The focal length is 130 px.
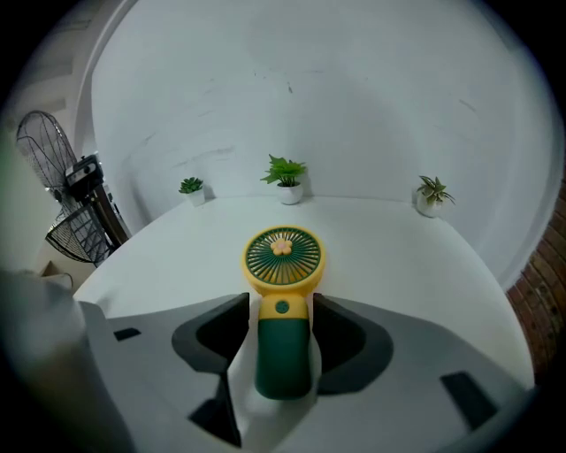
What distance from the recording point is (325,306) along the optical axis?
0.084 m

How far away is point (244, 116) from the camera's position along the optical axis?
254 millimetres

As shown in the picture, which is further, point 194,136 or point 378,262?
point 194,136

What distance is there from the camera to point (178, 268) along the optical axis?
0.534 ft

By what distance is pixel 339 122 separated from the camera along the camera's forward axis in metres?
0.222

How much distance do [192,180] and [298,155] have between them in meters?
0.306

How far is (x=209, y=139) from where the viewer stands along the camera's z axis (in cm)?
29.9

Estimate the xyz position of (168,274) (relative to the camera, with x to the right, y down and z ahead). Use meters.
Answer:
(-0.163, 0.065, 0.153)

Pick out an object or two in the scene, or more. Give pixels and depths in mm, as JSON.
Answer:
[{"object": "small yellow-and-green handheld fan", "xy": [283, 264], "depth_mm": 112}]

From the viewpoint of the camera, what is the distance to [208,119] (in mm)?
267

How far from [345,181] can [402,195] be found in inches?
6.15

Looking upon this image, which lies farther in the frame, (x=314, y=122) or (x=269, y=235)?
(x=314, y=122)

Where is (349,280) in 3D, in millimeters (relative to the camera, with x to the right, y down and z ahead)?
(72, 55, 128)

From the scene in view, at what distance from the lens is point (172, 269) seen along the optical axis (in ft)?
0.531

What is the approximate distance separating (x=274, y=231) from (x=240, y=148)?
285 mm

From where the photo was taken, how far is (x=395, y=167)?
0.772 feet

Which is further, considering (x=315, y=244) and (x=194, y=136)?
(x=194, y=136)

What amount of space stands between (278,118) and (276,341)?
0.364 meters
